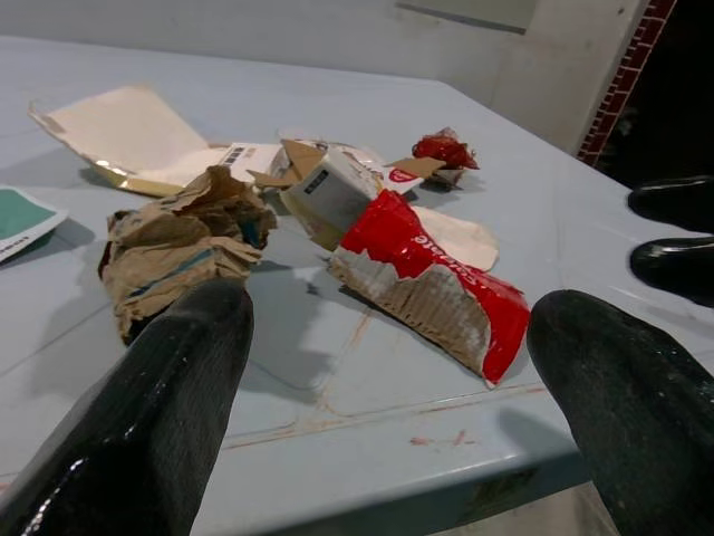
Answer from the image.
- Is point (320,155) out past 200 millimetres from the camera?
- yes
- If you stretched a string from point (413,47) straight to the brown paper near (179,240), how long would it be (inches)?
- 32.7 inches
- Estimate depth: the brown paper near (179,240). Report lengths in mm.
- 170 millimetres
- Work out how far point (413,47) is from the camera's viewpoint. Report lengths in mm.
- 867 millimetres
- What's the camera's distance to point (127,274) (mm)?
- 178 millimetres
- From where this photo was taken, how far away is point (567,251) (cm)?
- 35.6 centimetres
